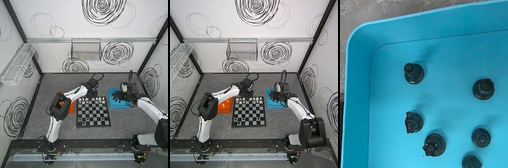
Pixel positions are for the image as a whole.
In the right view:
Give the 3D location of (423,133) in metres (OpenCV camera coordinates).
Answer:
(-0.003, 0.046, 0.206)

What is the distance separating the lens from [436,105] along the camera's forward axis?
0.209 meters

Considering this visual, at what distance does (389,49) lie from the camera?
0.225 meters

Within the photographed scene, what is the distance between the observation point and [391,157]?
0.206 metres

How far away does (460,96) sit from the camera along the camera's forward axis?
0.679 feet

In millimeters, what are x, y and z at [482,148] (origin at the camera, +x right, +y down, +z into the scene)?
(49, 54, 197)

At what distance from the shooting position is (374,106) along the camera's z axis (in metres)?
0.217

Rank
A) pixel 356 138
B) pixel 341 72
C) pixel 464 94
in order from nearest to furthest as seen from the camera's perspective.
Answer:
pixel 356 138 → pixel 464 94 → pixel 341 72

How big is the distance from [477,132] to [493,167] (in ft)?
0.102

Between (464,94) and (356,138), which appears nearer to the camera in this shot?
(356,138)

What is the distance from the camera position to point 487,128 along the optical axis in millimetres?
200

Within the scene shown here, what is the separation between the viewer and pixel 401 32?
198mm

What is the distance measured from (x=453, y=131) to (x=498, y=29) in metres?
0.097

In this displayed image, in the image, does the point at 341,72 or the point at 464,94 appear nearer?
the point at 464,94

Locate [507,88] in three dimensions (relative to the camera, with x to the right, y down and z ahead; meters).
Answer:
(0.071, 0.004, 0.203)

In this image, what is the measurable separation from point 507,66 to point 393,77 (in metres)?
0.107

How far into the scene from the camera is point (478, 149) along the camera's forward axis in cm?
19.8

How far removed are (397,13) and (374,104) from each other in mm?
99

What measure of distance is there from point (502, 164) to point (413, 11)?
16.4 cm

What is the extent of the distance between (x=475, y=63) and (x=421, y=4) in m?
0.083

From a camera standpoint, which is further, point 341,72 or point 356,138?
point 341,72

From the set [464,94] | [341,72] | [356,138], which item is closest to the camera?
[356,138]

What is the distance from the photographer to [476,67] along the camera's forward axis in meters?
0.209
